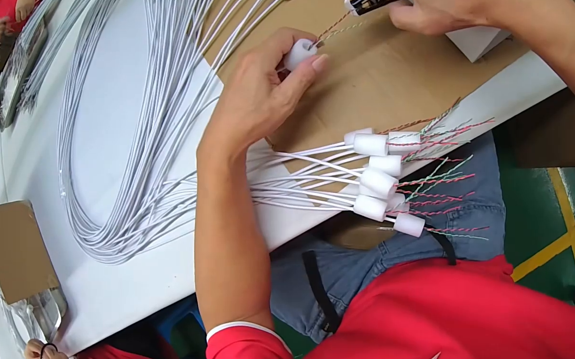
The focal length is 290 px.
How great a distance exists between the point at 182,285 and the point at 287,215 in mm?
212

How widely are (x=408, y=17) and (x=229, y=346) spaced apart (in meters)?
0.365

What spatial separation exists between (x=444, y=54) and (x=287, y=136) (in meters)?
0.217

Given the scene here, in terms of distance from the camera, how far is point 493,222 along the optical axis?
0.389 m

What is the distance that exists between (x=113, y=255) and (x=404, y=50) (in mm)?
550

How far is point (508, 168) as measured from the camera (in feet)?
2.814

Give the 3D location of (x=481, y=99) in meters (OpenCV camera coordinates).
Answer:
(0.222, -0.102, 0.280)

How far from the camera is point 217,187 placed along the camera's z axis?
280 mm

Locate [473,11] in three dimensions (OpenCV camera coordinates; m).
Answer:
(0.127, -0.128, 0.154)

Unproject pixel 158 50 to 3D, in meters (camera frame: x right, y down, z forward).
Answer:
(-0.198, -0.197, 0.382)

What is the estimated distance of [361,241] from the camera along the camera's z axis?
23.59 inches

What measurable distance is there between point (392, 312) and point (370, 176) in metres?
0.185

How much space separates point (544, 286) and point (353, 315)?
3.554 feet

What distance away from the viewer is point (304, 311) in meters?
0.491

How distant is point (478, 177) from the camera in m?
0.410

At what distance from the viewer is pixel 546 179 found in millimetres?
802

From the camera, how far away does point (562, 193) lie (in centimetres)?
78.8

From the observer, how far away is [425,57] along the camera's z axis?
0.299 metres
